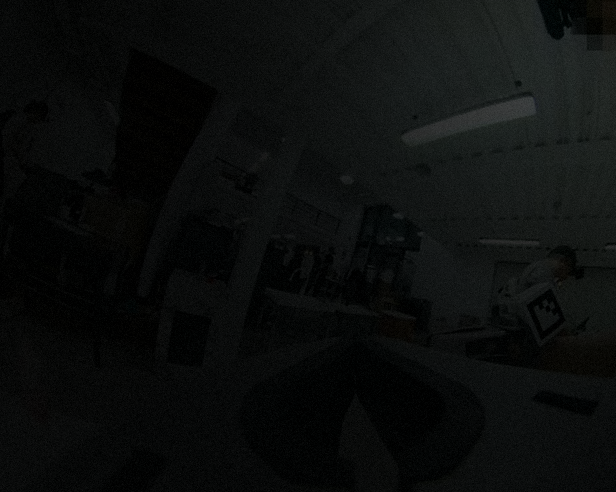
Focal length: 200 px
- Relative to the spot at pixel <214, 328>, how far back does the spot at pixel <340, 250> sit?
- 3.92 m.
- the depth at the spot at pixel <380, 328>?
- 3.24 m.
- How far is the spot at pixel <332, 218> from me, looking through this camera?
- 5.23 m.
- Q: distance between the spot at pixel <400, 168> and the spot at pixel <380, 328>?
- 2.68 m.
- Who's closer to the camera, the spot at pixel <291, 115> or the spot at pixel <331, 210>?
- The spot at pixel <291, 115>.
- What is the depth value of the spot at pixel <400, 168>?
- 2.58 m.
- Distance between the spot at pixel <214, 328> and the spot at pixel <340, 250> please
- 4.26 m.
